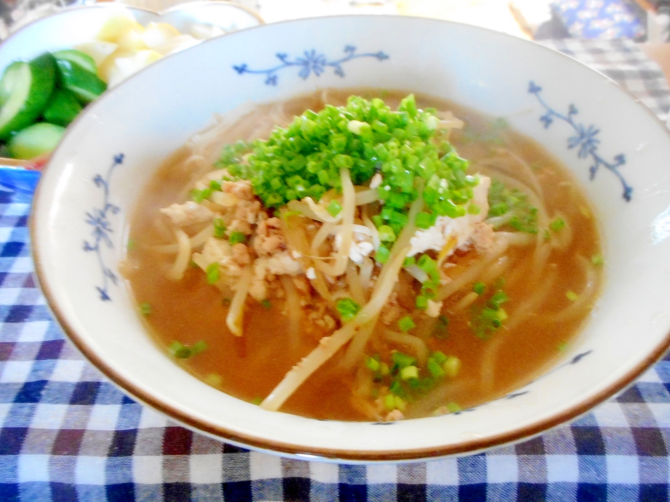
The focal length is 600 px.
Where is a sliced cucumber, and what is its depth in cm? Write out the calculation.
Location: (35, 140)
Edge pixels: (9, 151), (64, 129)
Size in pixels = √((64 − 9)² + (151 − 129)²) = 59 px
Actual size ≈ 2.5 cm
Distance from the camera = focal length × actual size ÷ size in pixels = 600 × 2.5 ÷ 59 = 25.4 cm
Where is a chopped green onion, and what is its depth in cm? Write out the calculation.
Location: (363, 159)
Edge pixels: (222, 152), (467, 165)
Size in pixels = √((467 − 222)² + (165 − 152)²) = 245 px
Actual size ≈ 7.4 cm
Distance from the camera = focal length × actual size ÷ size in pixels = 600 × 7.4 ÷ 245 = 18.1 cm
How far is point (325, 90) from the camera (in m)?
0.265
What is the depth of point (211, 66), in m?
0.241
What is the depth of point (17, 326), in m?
0.190
